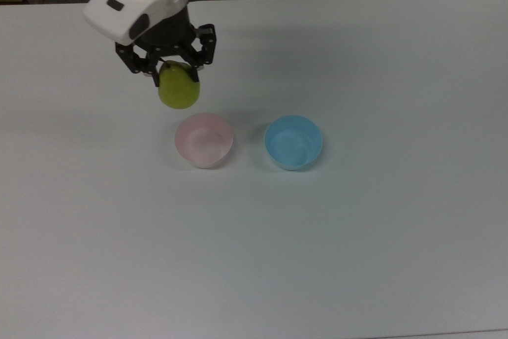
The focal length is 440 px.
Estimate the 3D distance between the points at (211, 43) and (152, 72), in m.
0.105
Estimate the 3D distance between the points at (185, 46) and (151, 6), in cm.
13.1
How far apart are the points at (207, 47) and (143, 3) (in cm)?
15.3
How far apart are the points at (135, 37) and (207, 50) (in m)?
0.150
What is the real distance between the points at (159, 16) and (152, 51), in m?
0.107
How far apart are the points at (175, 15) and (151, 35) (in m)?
0.042
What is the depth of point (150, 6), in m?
0.495
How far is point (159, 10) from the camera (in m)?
0.507
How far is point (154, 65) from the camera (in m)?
0.639
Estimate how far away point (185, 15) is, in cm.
56.5
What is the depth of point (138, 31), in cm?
50.4
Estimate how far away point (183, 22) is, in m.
0.567
